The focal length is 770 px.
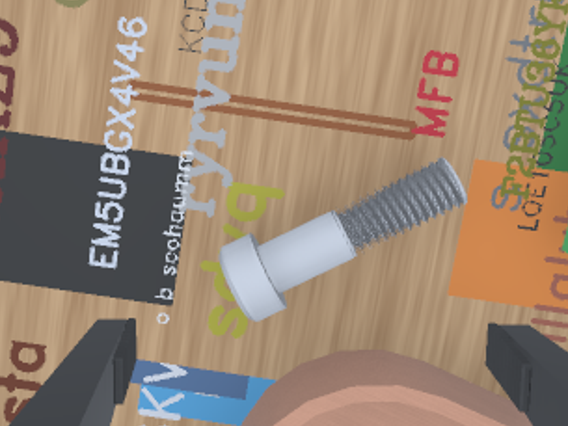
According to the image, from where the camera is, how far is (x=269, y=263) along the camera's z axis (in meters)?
0.23

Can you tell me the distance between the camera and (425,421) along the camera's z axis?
0.26m

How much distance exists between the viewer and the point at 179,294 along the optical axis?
25.0cm

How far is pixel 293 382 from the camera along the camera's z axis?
25.0 centimetres

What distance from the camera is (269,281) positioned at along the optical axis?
22.4 cm

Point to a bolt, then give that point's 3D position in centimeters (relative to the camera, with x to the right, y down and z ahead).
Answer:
(334, 239), at (1.4, 0.7, 22.8)

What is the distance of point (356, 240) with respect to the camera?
230 millimetres
